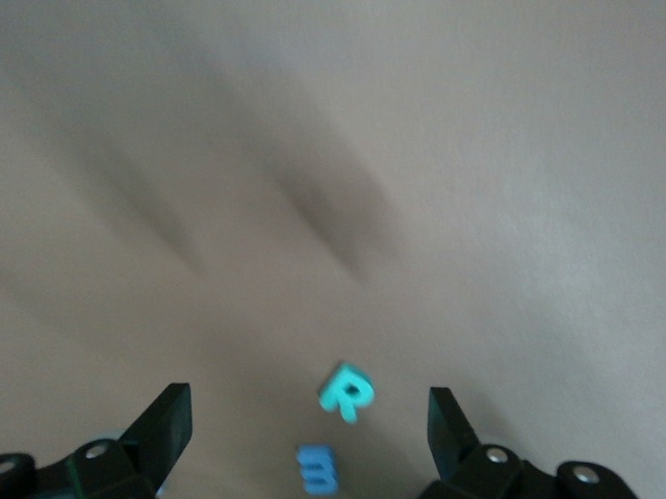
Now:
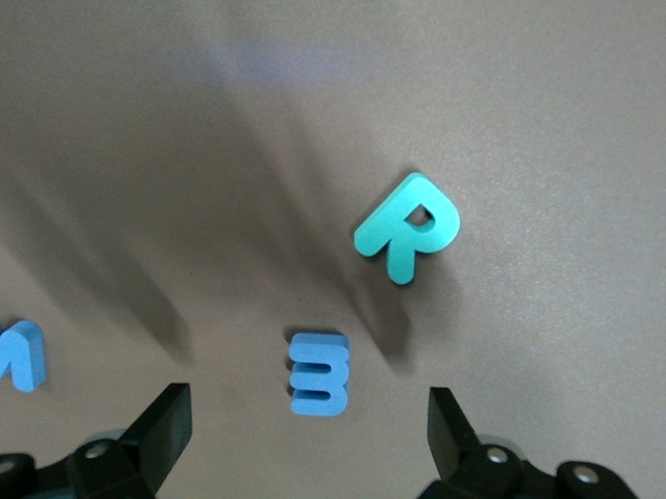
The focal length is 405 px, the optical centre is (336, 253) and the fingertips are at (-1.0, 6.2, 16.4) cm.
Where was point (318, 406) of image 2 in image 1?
[320, 488]
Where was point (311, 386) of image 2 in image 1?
[314, 477]
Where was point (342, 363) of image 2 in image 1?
[329, 464]
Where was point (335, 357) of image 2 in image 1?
[324, 460]
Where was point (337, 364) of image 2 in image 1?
[326, 464]
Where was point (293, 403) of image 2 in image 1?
[306, 487]
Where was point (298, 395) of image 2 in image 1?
[308, 483]
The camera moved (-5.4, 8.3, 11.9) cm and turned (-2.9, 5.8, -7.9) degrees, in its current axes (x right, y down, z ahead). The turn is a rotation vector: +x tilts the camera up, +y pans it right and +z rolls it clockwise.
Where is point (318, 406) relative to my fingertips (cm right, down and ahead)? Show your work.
In image 1: (320, 488)
Lens distortion: small
Corrected for the turn = (320, 488) rotated by (2.9, -5.8, 7.9) degrees = (249, 457)
Shift in x = 249 - 318 = -69 px
Pixels from centre = 249 - 336 = -87 px
Depth = (focal length * move right - pixels from centre * move ahead) / shift = (405 * (-5.4) - (-87) * 11.9) / (-69) = (-2187 - (-1035.3)) / (-69) = -1151.7 / (-69) = 16.7 cm
Right of the camera = (x - centre x) * depth / focal length = (318 - 336) * 16.7 / 405 = -0.7 cm
Down from the camera = (y - centre y) * depth / focal length = (406 - 253) * 16.7 / 405 = 6.3 cm
Offset = (right, down, depth) - fingertips = (-0.7, 6.3, 16.7) - (-1.0, 6.2, 16.4) = (0.3, 0.1, 0.3) cm
Is that point where the fingertips would close? yes
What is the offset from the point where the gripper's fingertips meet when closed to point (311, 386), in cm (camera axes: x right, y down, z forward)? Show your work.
In image 1: (314, 477)
Lens distortion: small
Corrected for the turn = (314, 477) rotated by (2.9, -5.8, 7.9) degrees = (245, 446)
Shift in x = 245 - 311 = -66 px
Pixels from centre = 245 - 336 = -91 px
Depth = (focal length * move right - pixels from centre * move ahead) / shift = (405 * (-5.4) - (-91) * 11.9) / (-66) = (-2187 - (-1082.9)) / (-66) = -1104.1 / (-66) = 16.7 cm
Right of the camera = (x - centre x) * depth / focal length = (311 - 336) * 16.7 / 405 = -1.0 cm
Down from the camera = (y - centre y) * depth / focal length = (386 - 253) * 16.7 / 405 = 5.5 cm
Offset = (right, down, depth) - fingertips = (-1.0, 5.5, 16.7) - (-1.0, 6.2, 16.4) = (0.0, -0.7, 0.3) cm
Is that point where the fingertips would close? yes
